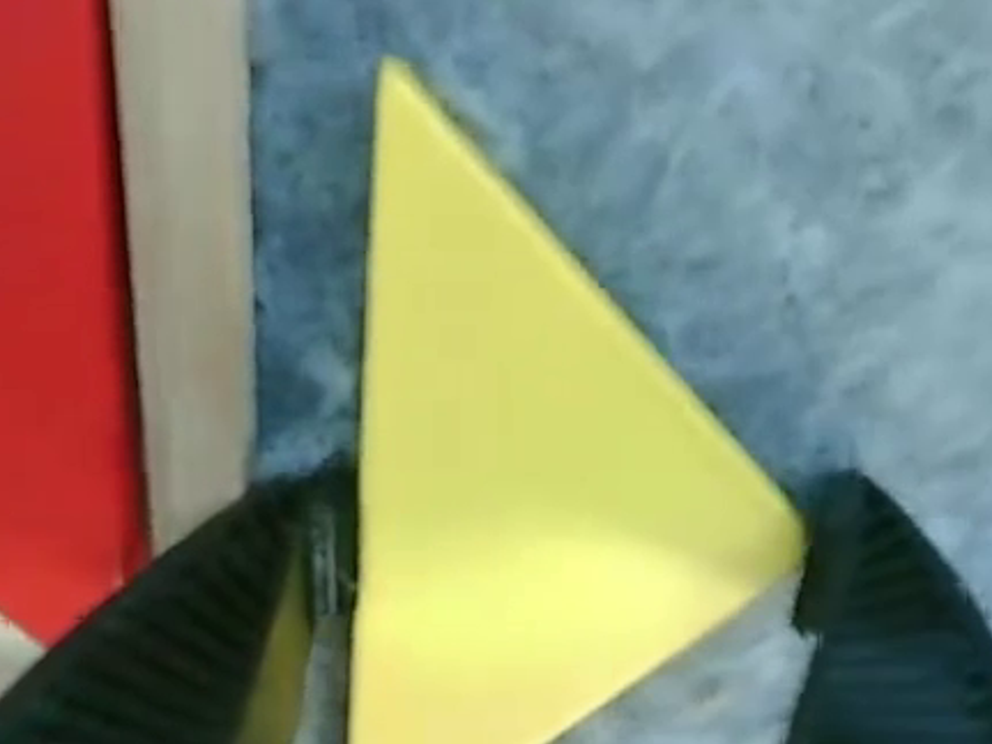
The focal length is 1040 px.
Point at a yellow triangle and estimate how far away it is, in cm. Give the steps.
Position in the image: (565, 517)
Edges: (363, 452), (756, 467)
Span in the image = sqrt((756 - 363)^2 + (467 - 452)^2) = 393 px
Physical span ≈ 4.1 cm
Depth = focal length * physical span / span in the image = 1040 * 4.1 / 393 = 10.8 cm
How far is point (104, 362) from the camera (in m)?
0.101
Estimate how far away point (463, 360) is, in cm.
10.5
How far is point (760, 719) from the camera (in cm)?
12.7
